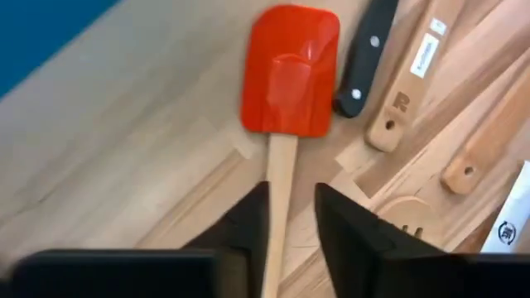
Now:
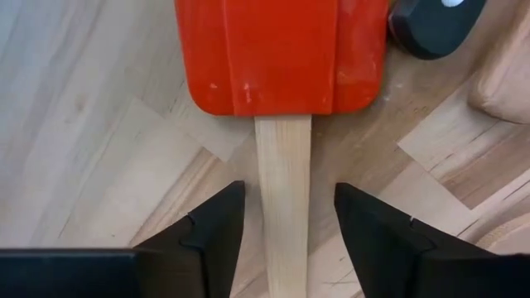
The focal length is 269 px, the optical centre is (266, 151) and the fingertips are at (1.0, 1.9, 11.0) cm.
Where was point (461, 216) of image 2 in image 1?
[365, 202]
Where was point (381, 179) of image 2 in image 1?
[327, 177]
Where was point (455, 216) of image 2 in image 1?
[362, 202]
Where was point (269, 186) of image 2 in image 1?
[272, 175]
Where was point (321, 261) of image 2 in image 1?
[292, 231]
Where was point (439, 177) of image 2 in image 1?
[354, 179]
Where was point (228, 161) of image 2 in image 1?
[249, 159]
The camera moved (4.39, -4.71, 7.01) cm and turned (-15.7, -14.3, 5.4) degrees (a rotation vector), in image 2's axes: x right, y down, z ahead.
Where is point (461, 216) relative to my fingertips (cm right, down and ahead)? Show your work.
In image 1: (365, 202)
Lens distortion: small
Without the rotation = (365, 202) rotated by (15.7, 14.3, -5.4) degrees = (451, 115)
Parallax in y = 115 - 216 = -101 px
Pixels from centre = 115 - 151 = -36 px
Depth = (focal length * move down - pixels from centre * move ahead) / parallax = (269 * (-4.71) - (-36) * 7.01) / (-101) = (-1266.99 - (-252.36)) / (-101) = -1014.63 / (-101) = 10.0 cm
Right of the camera = (x - centre x) * depth / focal length = (461 - 266) * 10.0 / 269 = 7.2 cm
Down from the camera = (y - centre y) * depth / focal length = (216 - 151) * 10.0 / 269 = 2.4 cm
Offset = (right, down, depth) - fingertips = (7.2, 2.4, 10.0) - (1.0, 1.9, 11.0) = (6.2, 0.5, -1.0) cm
Between the fingers? no
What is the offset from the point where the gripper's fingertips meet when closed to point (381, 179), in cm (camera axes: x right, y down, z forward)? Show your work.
In image 1: (327, 177)
Lens distortion: small
Without the rotation = (327, 177) rotated by (15.7, 14.3, -5.4) degrees = (404, 91)
Parallax in y = 91 - 179 = -88 px
Pixels from centre = 91 - 151 = -60 px
Depth = (focal length * move down - pixels from centre * move ahead) / parallax = (269 * (-4.71) - (-60) * 7.01) / (-88) = (-1266.99 - (-420.6)) / (-88) = -846.39 / (-88) = 9.6 cm
Right of the camera = (x - centre x) * depth / focal length = (381 - 266) * 9.6 / 269 = 4.1 cm
Down from the camera = (y - centre y) * depth / focal length = (179 - 151) * 9.6 / 269 = 1.0 cm
Offset = (right, down, depth) - fingertips = (4.1, 1.0, 9.6) - (1.0, 1.9, 11.0) = (3.1, -0.9, -1.4) cm
Between the fingers? maybe
